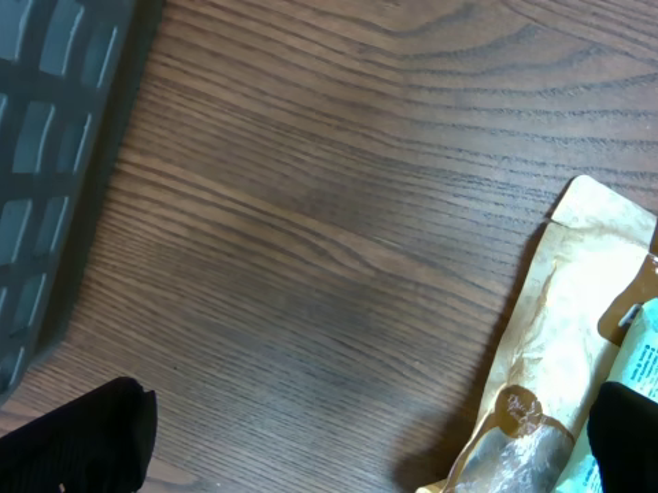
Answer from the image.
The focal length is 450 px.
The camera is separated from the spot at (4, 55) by 14 cm.
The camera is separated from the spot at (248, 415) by 25 cm.
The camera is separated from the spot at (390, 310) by 23 cm.
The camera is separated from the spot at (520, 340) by 20 cm.
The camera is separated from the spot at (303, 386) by 25 cm.
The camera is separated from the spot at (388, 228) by 23 cm.
